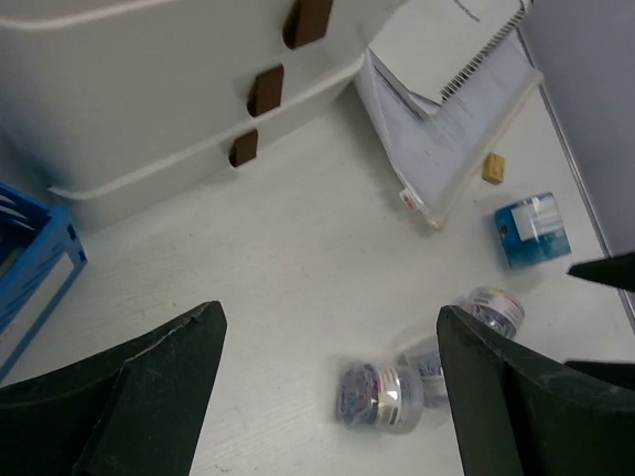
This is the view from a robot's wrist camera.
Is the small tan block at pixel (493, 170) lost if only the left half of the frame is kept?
Yes.
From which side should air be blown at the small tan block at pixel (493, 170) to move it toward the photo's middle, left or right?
Right.
